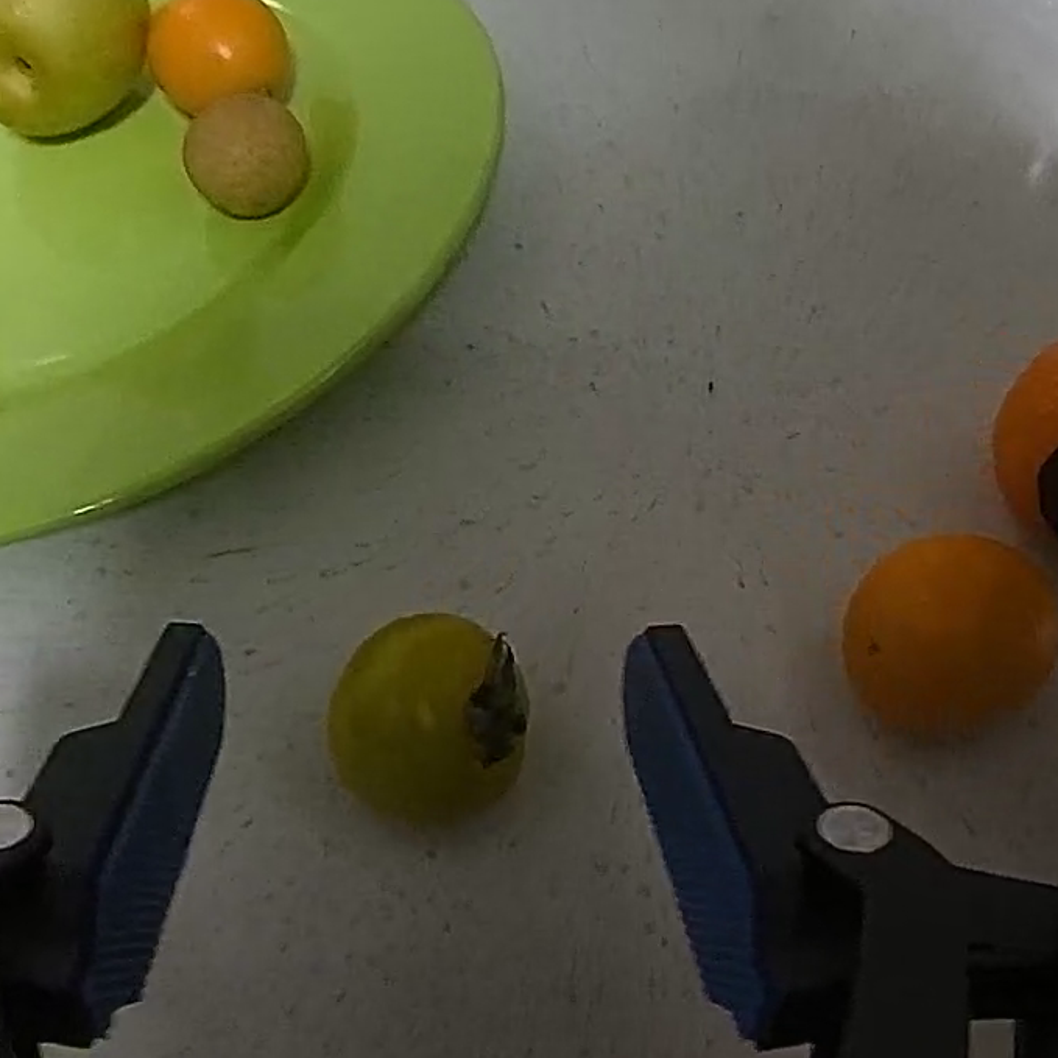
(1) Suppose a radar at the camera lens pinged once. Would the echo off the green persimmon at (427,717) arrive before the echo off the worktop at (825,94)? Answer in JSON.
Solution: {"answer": "yes"}
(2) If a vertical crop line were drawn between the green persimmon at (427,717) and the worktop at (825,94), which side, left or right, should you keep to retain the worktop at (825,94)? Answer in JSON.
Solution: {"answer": "right"}
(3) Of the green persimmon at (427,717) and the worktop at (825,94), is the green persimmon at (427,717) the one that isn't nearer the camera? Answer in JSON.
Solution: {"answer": "no"}
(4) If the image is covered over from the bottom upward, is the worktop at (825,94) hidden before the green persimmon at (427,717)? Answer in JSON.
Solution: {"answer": "no"}
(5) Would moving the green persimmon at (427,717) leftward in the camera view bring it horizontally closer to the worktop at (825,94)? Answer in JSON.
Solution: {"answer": "no"}
